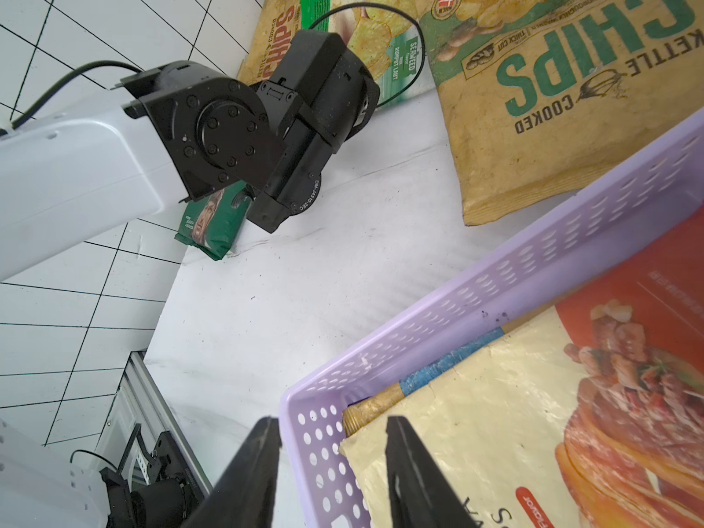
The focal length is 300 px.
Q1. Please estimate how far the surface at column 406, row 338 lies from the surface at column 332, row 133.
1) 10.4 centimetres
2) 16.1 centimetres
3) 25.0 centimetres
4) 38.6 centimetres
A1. 2) 16.1 centimetres

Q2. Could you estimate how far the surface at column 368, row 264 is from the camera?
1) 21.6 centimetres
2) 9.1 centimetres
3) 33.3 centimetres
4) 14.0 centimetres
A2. 3) 33.3 centimetres

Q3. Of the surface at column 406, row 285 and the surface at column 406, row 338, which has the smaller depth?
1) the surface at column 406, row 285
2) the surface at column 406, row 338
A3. 2) the surface at column 406, row 338

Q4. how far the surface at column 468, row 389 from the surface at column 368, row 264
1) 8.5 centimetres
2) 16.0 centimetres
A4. 2) 16.0 centimetres

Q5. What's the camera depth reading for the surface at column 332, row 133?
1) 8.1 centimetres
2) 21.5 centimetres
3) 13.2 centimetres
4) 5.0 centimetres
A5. 2) 21.5 centimetres

